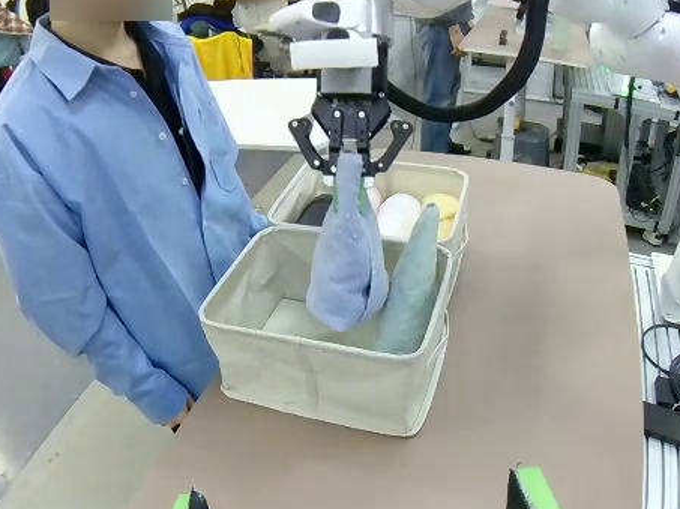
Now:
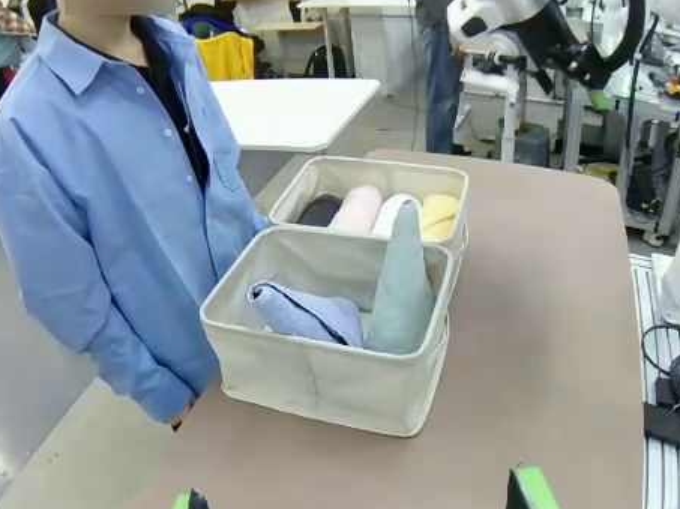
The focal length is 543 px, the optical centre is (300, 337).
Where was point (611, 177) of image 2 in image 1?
[611, 176]
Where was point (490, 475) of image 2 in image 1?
[491, 474]
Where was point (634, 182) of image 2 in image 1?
[633, 181]
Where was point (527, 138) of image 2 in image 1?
[527, 138]
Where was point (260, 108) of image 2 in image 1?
[258, 108]
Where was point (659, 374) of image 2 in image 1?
[659, 373]
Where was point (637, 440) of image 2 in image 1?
[637, 440]
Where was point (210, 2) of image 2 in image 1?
[209, 1]
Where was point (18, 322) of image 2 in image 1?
[18, 322]
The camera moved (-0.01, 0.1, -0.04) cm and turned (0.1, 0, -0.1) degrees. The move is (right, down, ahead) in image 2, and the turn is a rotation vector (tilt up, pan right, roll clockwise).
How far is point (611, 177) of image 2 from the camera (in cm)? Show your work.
In image 1: (611, 176)
Lens distortion: too large to triangulate
Depth: about 246.0 cm
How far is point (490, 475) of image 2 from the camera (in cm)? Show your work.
In image 1: (491, 474)
Lens distortion: too large to triangulate
Depth: about 60.4 cm
